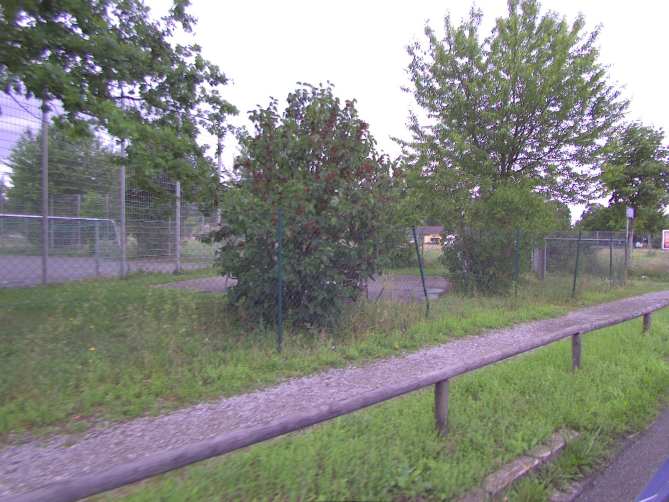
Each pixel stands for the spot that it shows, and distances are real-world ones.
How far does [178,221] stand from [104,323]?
11.2 ft

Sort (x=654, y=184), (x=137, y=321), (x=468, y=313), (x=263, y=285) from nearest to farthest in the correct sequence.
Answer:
(x=263, y=285)
(x=137, y=321)
(x=468, y=313)
(x=654, y=184)

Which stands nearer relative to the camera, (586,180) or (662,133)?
(586,180)

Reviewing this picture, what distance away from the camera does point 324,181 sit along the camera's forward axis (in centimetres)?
611

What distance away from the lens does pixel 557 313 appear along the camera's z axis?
8.64 metres

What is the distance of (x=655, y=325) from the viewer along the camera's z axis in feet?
20.7

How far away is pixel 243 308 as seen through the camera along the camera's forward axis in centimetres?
679

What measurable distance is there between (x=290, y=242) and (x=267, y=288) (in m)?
0.73

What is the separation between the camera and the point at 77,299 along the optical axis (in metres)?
9.78

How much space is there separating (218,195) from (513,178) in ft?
35.6

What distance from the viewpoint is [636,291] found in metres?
12.1

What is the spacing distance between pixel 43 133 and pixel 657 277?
22.6m

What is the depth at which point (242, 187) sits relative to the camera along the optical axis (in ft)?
22.9

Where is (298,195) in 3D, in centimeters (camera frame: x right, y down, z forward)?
(-56, -84, 650)

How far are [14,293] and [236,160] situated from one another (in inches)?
291

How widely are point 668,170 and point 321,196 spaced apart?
63.6 feet

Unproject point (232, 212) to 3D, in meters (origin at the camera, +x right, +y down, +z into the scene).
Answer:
(-1.40, -0.51, 5.79)

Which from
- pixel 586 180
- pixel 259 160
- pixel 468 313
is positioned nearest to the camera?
pixel 259 160

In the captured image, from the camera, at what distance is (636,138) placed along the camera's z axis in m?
18.3

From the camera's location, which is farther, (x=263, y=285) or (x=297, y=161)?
(x=297, y=161)

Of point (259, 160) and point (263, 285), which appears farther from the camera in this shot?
point (259, 160)

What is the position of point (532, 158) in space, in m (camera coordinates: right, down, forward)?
(7.10, -3.19, 14.54)

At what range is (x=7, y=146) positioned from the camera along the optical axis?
11.1 metres
